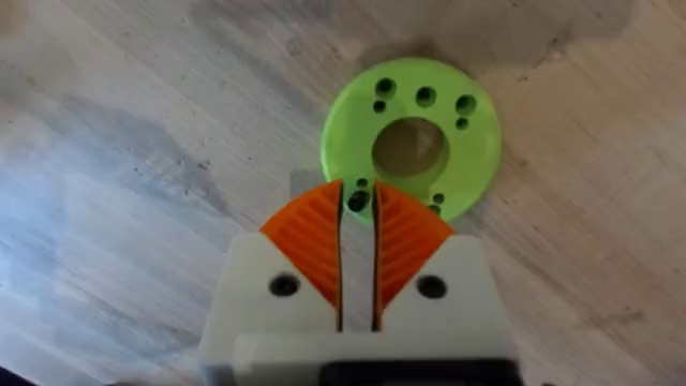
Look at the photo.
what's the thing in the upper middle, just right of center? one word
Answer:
disc
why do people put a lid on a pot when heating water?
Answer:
It keeps the heat in so the water boils faster.
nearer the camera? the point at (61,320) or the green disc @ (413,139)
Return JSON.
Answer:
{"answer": "green disc @ (413,139)"}
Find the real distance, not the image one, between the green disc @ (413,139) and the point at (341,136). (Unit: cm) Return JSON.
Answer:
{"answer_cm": 4}
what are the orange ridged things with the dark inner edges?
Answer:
gripper fingers
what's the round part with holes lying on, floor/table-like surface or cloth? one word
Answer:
surface
